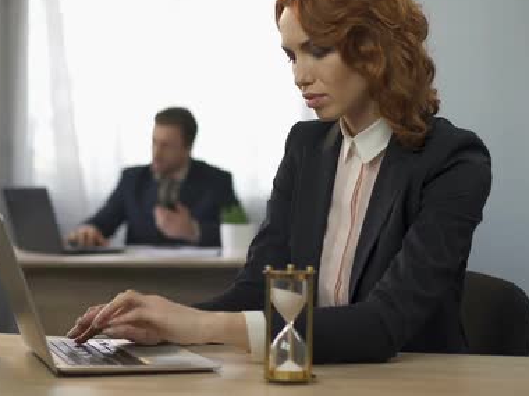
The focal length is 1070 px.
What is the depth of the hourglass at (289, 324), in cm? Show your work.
Opposite edges: (290, 263), (290, 383)
Actual size ~ 15.4 cm
Size in the image = 383 - 263 = 120 px
Distance from the camera = focal length * actual size / size in the image = 1070 * 15.4 / 120 = 137.3 cm
